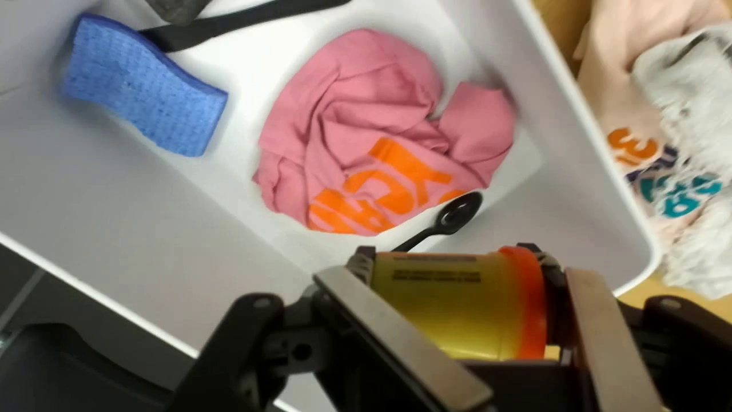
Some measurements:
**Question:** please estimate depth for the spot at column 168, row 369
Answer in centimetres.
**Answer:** 67.9

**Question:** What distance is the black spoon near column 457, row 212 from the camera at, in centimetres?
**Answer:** 42.2

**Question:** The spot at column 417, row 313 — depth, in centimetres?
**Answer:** 13.2

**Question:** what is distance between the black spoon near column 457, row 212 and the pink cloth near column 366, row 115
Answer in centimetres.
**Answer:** 14.6

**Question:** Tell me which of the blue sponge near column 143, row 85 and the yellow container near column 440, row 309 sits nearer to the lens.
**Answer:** yellow container

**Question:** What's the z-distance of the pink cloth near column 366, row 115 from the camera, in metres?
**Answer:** 0.341

